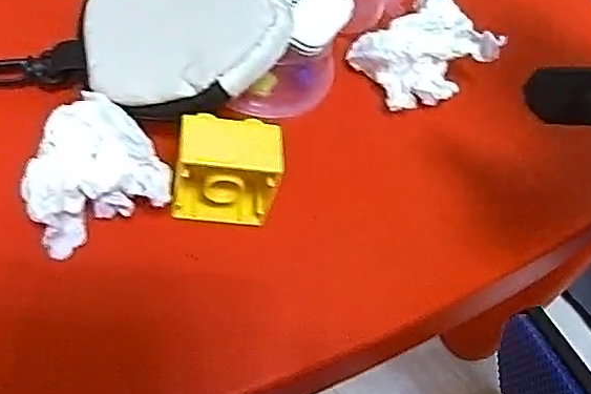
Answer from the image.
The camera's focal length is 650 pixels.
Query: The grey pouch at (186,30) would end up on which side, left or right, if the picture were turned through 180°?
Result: Right
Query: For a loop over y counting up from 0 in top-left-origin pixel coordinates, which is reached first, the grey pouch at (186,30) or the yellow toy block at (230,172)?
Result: The grey pouch
